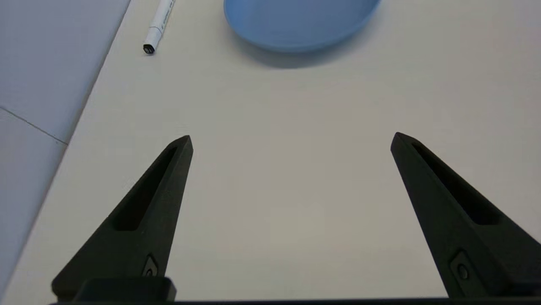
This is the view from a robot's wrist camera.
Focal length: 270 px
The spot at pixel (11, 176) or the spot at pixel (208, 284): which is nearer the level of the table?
The spot at pixel (208, 284)
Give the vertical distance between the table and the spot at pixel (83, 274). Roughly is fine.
186 mm
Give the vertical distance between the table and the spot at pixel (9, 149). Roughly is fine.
41 mm
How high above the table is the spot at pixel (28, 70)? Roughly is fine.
66 mm
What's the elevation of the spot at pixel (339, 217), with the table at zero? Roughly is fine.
0 mm
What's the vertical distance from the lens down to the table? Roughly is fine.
245 mm
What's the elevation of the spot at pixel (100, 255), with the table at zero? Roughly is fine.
183 mm
